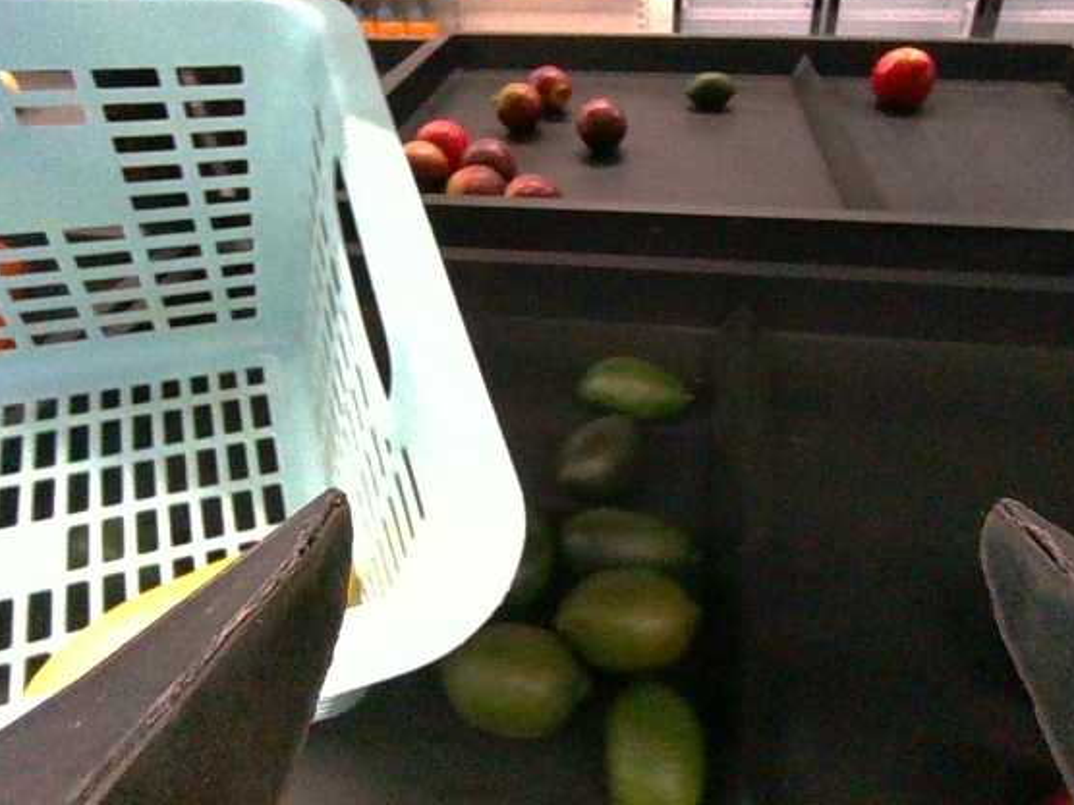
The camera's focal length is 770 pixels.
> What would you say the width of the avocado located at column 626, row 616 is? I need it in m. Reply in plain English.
The span of the avocado located at column 626, row 616 from edge to edge is 0.062 meters.
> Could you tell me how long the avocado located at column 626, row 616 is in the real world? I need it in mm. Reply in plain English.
The maximum extent of the avocado located at column 626, row 616 is roughly 89 millimeters.
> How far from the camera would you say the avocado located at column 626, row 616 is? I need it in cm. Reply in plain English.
The camera sees the avocado located at column 626, row 616 at a depth of 46.4 centimeters.
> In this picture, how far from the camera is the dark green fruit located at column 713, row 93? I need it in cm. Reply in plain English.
The dark green fruit located at column 713, row 93 sits 123.6 centimeters from the camera.
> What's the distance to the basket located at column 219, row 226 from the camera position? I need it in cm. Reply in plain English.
The camera is separated from the basket located at column 219, row 226 by 36.8 centimeters.
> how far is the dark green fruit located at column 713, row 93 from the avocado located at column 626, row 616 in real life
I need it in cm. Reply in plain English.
Taking depth into account, the avocado located at column 626, row 616 and the dark green fruit located at column 713, row 93 are 97.7 centimeters apart.
